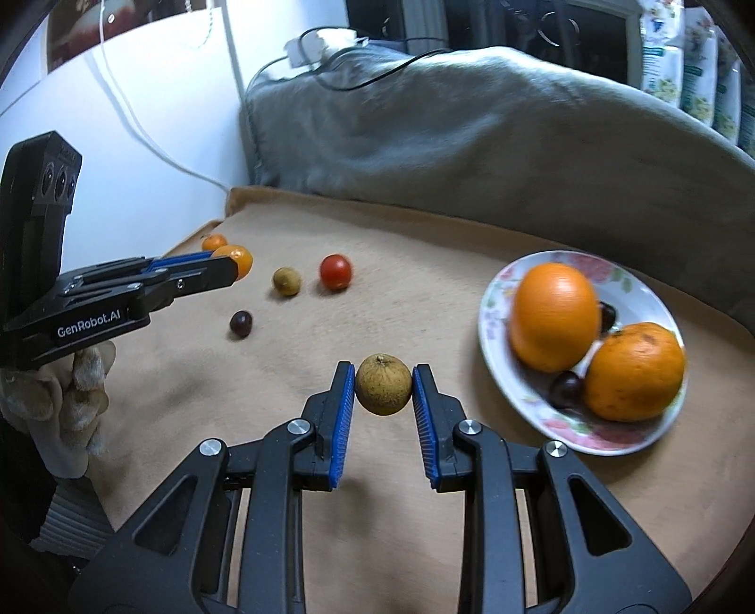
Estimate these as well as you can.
**I'm about to grab the red tomato at [334, 269]. How wide is it?**
29 mm, roughly.

**Can you estimate how far the red tomato at [334, 269] is from the grey blanket-covered backrest at [501, 137]?**
That's roughly 191 mm.

**If you measured from the camera, would the red tomato at [334, 269] or the flowered white plate be closer?**
The flowered white plate, it seems.

